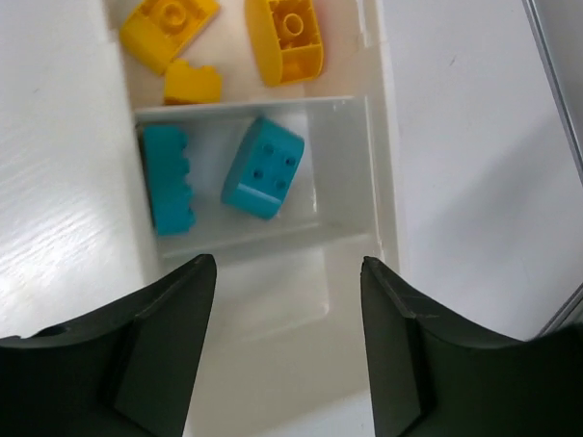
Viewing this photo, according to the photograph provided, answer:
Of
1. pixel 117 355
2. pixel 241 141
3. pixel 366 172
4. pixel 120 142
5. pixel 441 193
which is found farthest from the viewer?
pixel 441 193

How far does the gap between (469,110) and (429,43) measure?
74 millimetres

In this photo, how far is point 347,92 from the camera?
23.7cm

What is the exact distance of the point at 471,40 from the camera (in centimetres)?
34.7

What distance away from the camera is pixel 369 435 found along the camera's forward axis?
0.342 meters

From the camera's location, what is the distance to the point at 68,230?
23.4cm

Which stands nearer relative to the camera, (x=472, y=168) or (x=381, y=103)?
(x=381, y=103)

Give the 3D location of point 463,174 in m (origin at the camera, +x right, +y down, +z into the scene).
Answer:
(0.164, -0.042, 0.358)

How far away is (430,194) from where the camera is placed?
34.4cm

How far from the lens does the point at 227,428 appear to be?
0.200 meters

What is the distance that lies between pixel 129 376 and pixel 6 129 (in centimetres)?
20.5

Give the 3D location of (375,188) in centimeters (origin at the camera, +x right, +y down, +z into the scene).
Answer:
(5.1, -1.8, 22.9)

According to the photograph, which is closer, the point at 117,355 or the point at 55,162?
the point at 117,355

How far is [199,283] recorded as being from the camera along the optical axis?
13.2cm

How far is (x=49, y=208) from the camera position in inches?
9.00

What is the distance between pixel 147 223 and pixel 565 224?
1.500 feet

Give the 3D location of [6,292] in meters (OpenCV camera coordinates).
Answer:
(-0.169, 0.044, 0.224)

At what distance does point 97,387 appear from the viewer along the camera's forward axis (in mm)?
69

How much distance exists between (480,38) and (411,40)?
82 millimetres

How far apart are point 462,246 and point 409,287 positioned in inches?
11.42

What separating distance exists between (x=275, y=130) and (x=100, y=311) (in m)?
0.169

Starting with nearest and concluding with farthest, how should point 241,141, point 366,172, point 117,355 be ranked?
point 117,355 → point 366,172 → point 241,141

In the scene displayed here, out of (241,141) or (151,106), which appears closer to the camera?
(151,106)
